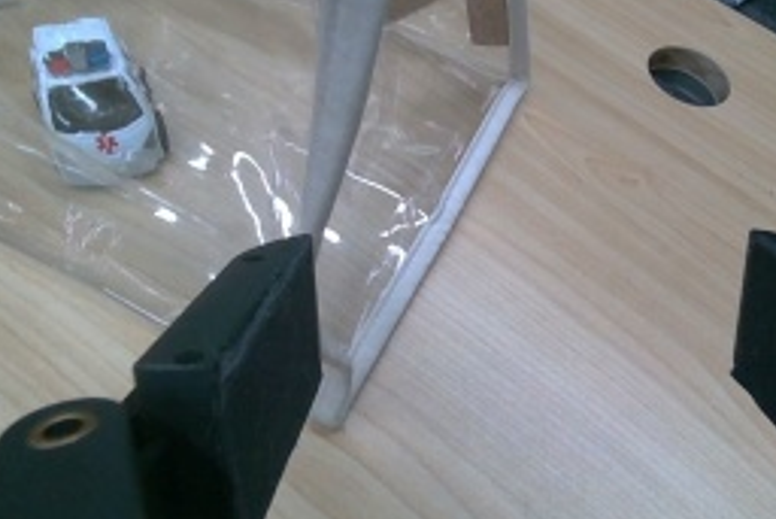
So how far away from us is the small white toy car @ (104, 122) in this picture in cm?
25.2
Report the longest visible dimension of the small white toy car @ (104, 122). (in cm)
6.2
